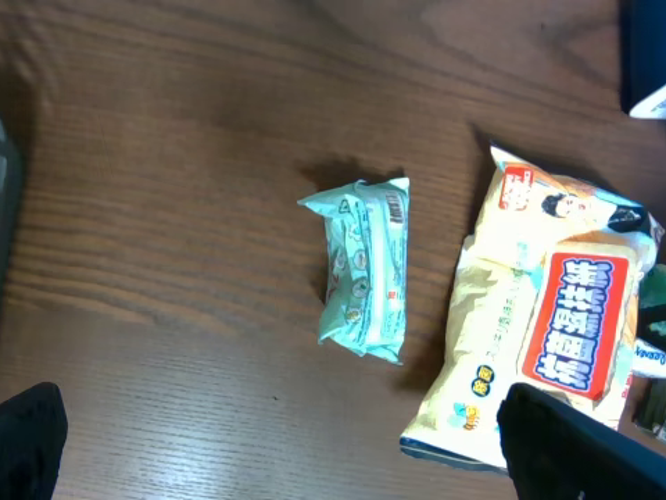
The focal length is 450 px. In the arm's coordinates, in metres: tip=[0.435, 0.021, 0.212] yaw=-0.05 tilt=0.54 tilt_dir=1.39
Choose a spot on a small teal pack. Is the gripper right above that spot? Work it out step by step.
Small teal pack: at (362, 209)
Going straight down, the gripper lands at: (251, 325)
Error right in the picture ~ 0.067 m
Error up in the picture ~ 0.075 m
Picture right, in the arm's axes = (cos(yaw), sin(yaw)) = (cos(-0.05), sin(-0.05)) = (0.999, -0.050)
Picture up, in the arm's axes = (-sin(yaw), cos(yaw)) = (0.050, 0.999)
Move = error right * picture right + error up * picture up = 0.067 * (0.999, -0.050) + 0.075 * (0.050, 0.999) = (0.071, 0.072) m
Goal = tip + move = (0.435, 0.021) + (0.071, 0.072) = (0.506, 0.093) m
Distance to move = sqrt(0.071**2 + 0.072**2) = 0.101 m
Lined up (within 0.02 m)? 0.101 >= 0.02, so no
